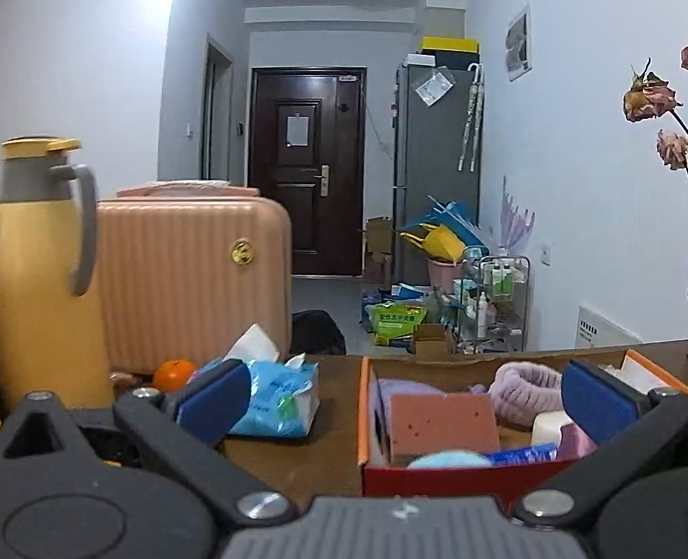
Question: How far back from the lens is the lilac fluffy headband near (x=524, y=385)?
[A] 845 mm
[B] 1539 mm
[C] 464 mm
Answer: C

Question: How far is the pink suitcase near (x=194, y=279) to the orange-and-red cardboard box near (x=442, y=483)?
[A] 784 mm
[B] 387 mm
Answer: B

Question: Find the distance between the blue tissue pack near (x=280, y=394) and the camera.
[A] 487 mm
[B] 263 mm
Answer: A

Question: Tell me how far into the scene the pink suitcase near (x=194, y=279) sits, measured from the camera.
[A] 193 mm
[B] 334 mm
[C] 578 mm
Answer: C

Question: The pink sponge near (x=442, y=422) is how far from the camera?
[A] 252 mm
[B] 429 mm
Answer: B

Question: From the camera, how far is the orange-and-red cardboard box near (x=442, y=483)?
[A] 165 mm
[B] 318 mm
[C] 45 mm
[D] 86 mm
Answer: B

